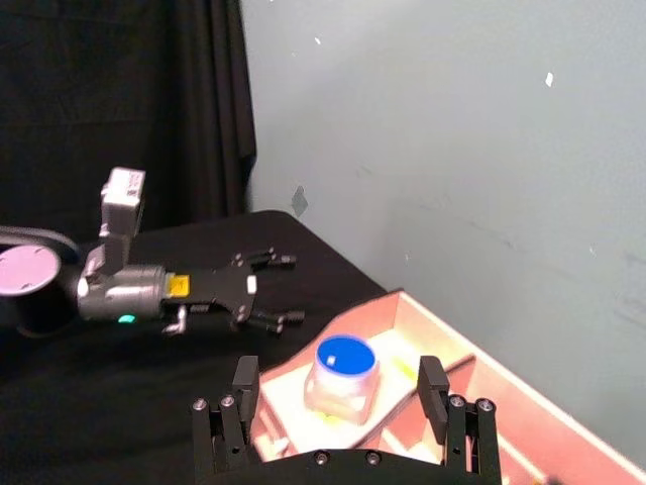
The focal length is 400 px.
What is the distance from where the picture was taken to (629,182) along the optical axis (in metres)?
0.359

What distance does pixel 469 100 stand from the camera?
1.567 feet

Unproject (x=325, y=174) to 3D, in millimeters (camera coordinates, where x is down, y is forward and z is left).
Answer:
(-134, 778, -10)

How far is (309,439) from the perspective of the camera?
33.8 centimetres

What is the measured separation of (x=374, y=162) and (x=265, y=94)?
395 mm

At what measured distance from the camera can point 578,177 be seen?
39.4 centimetres

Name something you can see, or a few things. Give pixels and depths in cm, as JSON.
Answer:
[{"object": "blue lid", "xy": [346, 354], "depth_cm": 35.0}]

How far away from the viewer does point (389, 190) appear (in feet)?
2.089

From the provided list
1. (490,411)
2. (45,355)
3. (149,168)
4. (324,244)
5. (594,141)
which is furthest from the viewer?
(149,168)

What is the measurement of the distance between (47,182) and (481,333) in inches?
33.52

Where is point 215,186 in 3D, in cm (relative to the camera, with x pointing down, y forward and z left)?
(-14.4, 101.7, 26.9)

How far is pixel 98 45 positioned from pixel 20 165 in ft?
0.914

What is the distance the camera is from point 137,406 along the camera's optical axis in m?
0.449

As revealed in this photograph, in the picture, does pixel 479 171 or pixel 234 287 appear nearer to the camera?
pixel 234 287

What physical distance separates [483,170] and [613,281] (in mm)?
181

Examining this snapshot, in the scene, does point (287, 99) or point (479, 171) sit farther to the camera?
point (287, 99)

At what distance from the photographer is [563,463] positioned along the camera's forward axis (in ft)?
1.030

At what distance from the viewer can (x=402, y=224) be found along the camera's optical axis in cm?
62.9
